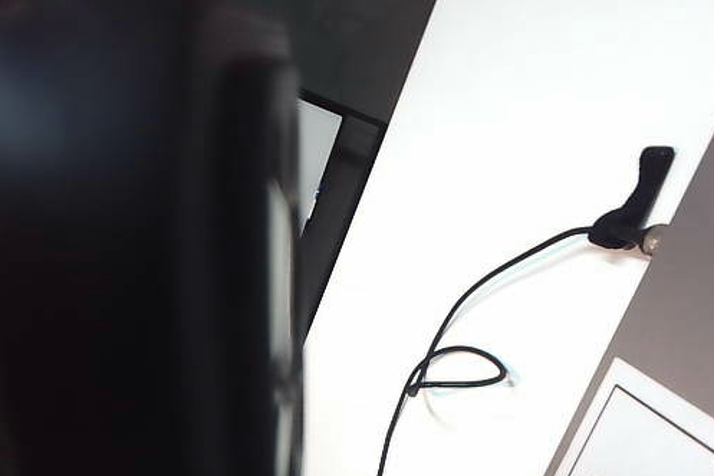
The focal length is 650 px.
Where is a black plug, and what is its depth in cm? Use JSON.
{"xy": [628, 207], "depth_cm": 28.9}
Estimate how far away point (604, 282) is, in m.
0.301
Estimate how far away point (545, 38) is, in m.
0.432
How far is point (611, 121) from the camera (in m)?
0.334
